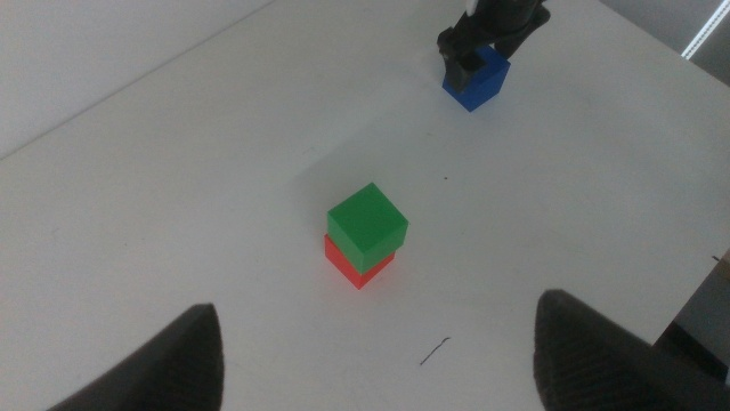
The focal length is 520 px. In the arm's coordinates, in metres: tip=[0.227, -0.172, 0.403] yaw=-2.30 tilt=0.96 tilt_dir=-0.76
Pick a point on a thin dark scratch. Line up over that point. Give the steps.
Thin dark scratch: at (434, 351)
Going straight down, the gripper lands: below the picture
Gap right in the picture ≈ 0.065 m
Gap up in the picture ≈ 0.109 m
Picture right, in the arm's axes = (cos(yaw), sin(yaw)) = (cos(-2.30), sin(-2.30)) = (-0.666, -0.746)
Picture up, in the arm's axes = (-sin(yaw), cos(yaw)) = (0.746, -0.666)
Move = gap right · picture right + gap up · picture up = 0.065 · (-0.666, -0.746) + 0.109 · (0.746, -0.666) = (0.038, -0.121) m
Target = tip + move = (0.227, -0.172) + (0.038, -0.121) = (0.265, -0.293) m
Length of the move = √(0.038² + (-0.121)²) = 0.127 m
Lined up to begin with (within 0.02 m)? 0.127 ≥ 0.02, so no
